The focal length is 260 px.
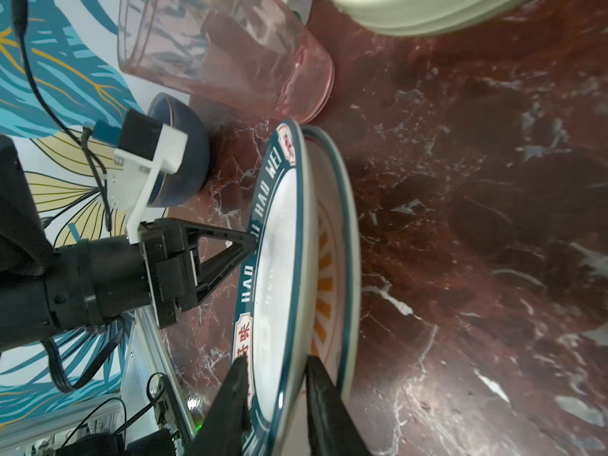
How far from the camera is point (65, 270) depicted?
0.15 metres

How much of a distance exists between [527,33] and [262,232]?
187 millimetres

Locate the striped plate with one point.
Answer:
(330, 276)

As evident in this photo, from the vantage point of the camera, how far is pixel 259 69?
16.1cm

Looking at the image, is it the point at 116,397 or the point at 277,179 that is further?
the point at 116,397

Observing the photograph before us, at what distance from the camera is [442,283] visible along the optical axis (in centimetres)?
15.4

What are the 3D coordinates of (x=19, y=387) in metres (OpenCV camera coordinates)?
(-0.565, 0.299, 0.450)

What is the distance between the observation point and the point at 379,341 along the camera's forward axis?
0.572ft

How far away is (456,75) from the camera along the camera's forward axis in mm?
154

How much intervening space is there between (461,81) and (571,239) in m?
0.09

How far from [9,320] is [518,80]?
29.8 centimetres

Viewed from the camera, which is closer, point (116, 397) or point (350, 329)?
point (350, 329)

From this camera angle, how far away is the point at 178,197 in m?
0.32

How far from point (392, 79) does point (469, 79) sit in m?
0.04

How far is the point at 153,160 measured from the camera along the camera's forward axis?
0.577 feet

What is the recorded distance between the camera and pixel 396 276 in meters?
0.17

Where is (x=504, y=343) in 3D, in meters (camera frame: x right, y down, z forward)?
(0.094, 0.052, 0.136)

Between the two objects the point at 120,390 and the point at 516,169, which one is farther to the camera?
the point at 120,390
